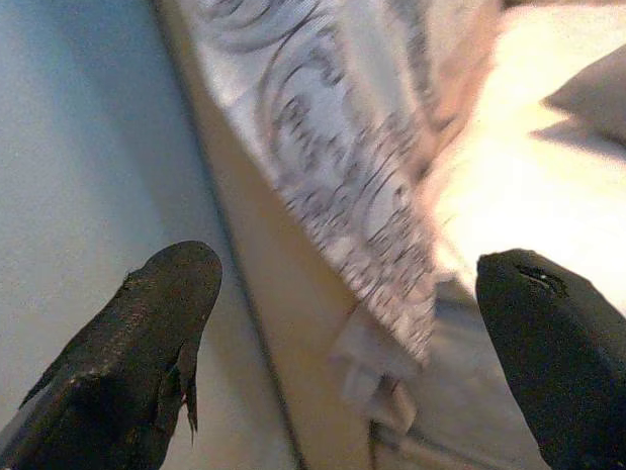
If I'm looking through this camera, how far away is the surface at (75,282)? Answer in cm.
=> 29.9 cm
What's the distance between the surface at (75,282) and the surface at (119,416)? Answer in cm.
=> 27.6 cm
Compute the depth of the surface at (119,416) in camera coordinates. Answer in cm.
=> 6.2 cm
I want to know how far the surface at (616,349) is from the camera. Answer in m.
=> 0.062 m
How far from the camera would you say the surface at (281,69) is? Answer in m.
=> 0.252 m
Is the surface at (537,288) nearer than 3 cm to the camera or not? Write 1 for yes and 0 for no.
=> 0
